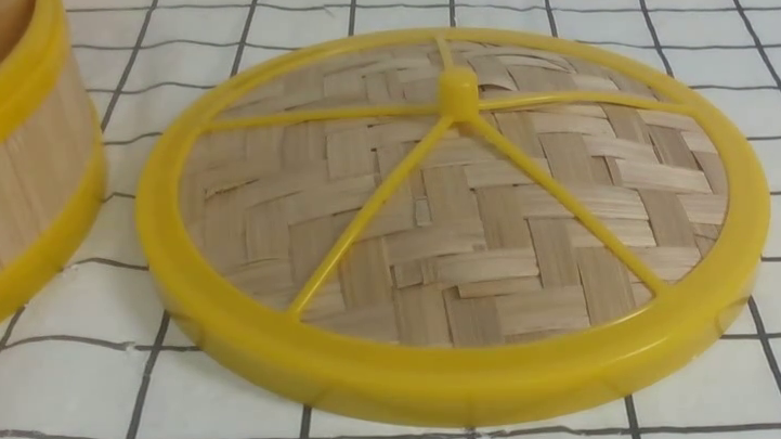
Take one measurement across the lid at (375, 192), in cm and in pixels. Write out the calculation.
Physical size ≈ 19.1 cm
Endpoints: (180, 192), (728, 192)
Size in the image = 728 − 180 = 548 px
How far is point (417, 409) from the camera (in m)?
0.28
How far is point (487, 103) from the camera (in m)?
0.35
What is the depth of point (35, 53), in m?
0.32
